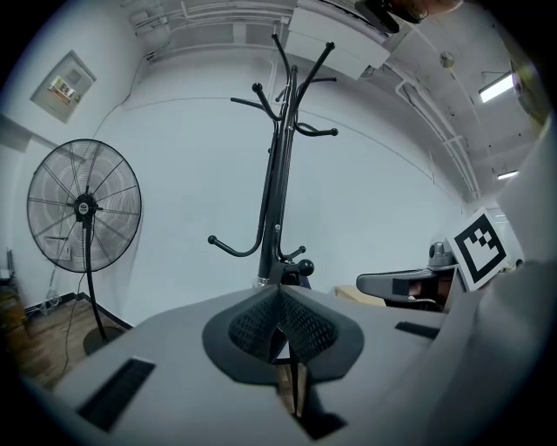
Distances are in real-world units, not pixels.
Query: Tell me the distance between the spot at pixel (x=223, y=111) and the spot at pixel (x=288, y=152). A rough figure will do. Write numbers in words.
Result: one hundred six centimetres
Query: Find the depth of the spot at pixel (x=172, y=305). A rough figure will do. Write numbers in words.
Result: sixty-seven centimetres
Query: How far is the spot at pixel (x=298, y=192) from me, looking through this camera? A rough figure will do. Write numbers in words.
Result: ninety centimetres
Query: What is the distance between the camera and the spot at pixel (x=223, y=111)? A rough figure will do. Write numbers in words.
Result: eighty-six centimetres
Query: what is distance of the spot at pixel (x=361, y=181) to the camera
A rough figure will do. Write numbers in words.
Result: one hundred two centimetres
